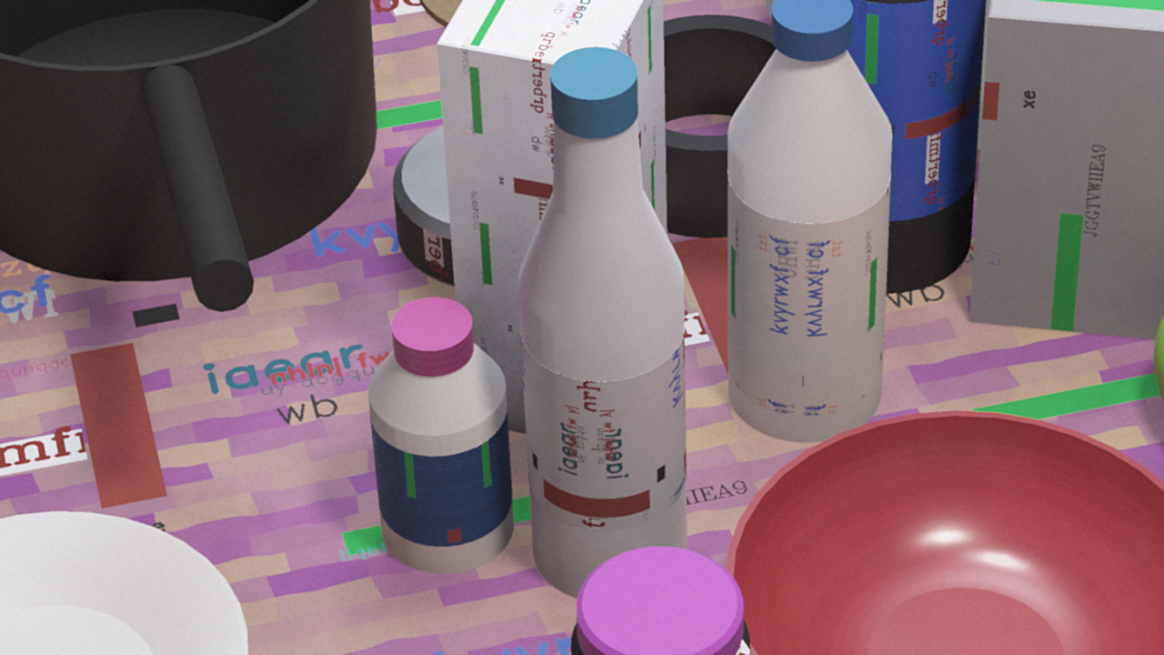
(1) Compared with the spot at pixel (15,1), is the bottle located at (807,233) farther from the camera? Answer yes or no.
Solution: No.
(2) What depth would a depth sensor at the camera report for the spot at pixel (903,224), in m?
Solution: 1.38 metres.
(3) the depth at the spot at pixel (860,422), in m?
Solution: 1.35 metres.
